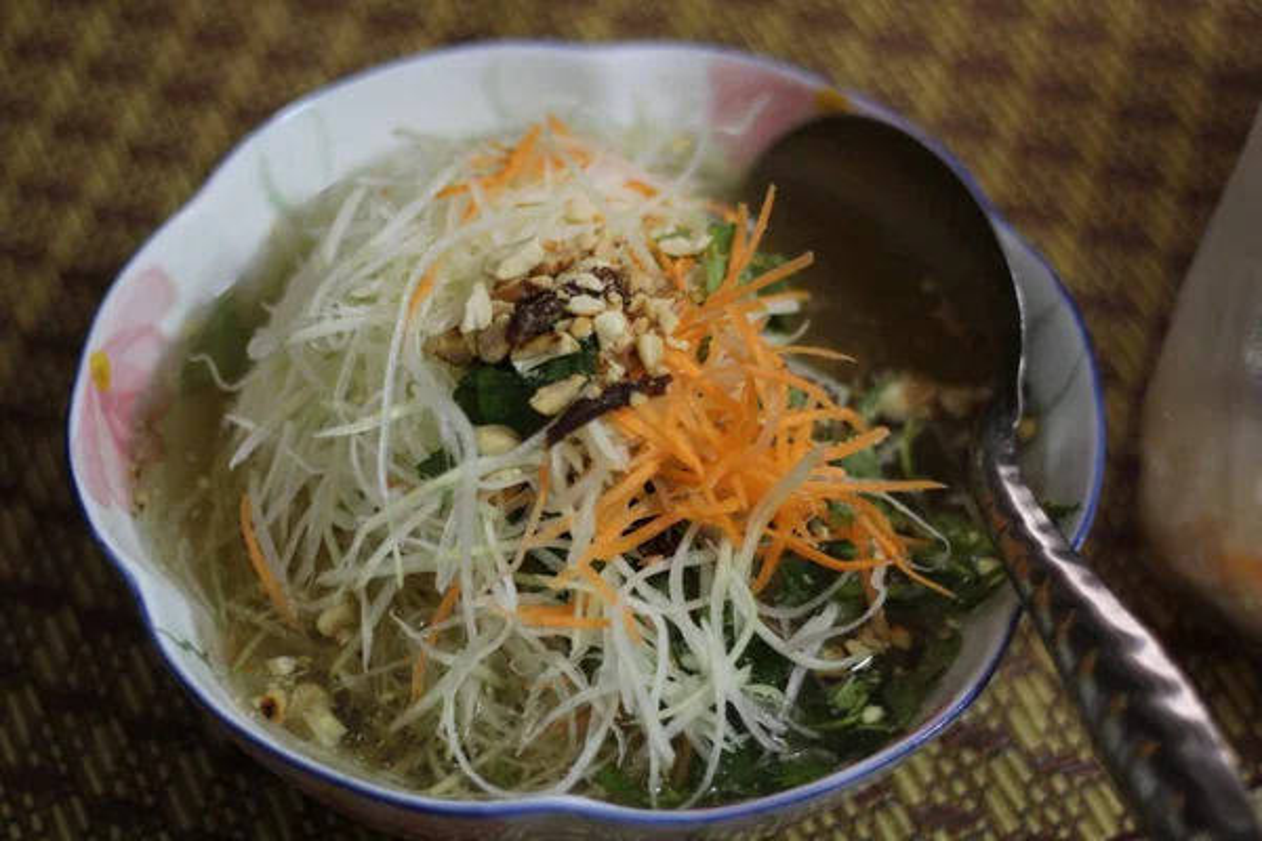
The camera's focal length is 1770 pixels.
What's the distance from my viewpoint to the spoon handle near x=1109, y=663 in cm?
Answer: 26.3 cm or so.
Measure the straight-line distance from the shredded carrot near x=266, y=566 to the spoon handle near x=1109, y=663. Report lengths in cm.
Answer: Somewhere around 14.8 cm.
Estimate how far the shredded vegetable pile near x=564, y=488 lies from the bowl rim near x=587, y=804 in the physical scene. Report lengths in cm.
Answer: Somewhere around 5.3 cm.
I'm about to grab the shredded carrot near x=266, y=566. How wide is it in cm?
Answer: Something like 0.3 cm.
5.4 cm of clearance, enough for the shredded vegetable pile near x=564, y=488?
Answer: no
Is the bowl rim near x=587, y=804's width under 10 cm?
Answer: no
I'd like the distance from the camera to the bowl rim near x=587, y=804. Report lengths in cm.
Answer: Close to 27.2 cm.
